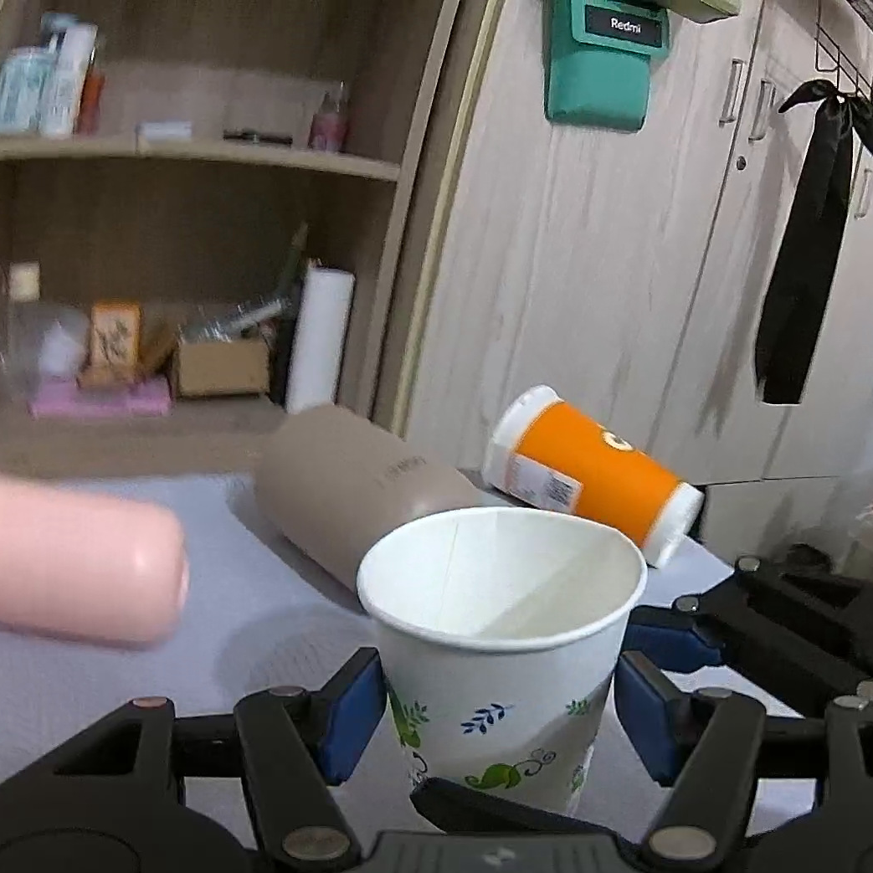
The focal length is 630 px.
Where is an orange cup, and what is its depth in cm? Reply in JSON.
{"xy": [550, 454], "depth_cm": 41.0}
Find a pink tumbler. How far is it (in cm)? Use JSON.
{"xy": [52, 561], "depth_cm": 19.5}
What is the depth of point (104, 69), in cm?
53.7
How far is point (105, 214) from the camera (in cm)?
65.1
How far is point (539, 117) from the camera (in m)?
0.56
